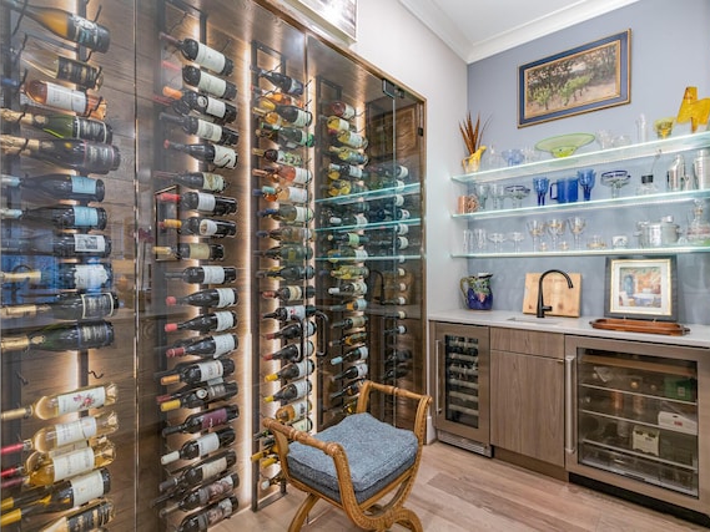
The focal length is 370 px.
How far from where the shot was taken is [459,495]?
2.04m

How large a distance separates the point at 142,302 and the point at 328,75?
1521 mm

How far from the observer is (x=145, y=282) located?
4.27 feet

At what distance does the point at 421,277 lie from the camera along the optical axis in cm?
265

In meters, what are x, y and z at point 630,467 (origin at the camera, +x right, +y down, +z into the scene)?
(1.48, 1.09, 2.06)

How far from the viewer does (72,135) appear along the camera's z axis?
43.8 inches

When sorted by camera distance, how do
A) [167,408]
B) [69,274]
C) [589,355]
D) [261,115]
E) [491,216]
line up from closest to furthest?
[69,274]
[167,408]
[261,115]
[589,355]
[491,216]

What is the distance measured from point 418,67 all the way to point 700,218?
1.95 metres

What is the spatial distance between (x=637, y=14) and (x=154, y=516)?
382cm

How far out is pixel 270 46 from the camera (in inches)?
68.7

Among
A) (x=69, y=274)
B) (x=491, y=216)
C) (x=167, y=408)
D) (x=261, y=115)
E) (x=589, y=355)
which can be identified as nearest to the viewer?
(x=69, y=274)

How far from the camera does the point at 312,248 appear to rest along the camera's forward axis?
6.41 feet

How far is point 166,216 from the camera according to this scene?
1.36 meters

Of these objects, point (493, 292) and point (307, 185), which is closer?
point (307, 185)

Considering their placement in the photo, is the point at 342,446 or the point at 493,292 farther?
the point at 493,292

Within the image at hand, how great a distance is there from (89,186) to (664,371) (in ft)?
8.69

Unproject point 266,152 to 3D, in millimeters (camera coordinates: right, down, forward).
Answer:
(-417, -533, 1729)

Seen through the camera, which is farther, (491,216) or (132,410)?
(491,216)

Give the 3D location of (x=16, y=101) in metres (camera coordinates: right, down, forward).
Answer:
(-0.96, -0.47, 1.02)

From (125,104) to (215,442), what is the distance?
1321 mm

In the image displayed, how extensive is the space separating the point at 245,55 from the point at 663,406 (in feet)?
8.82

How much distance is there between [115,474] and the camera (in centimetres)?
126

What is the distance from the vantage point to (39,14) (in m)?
1.06
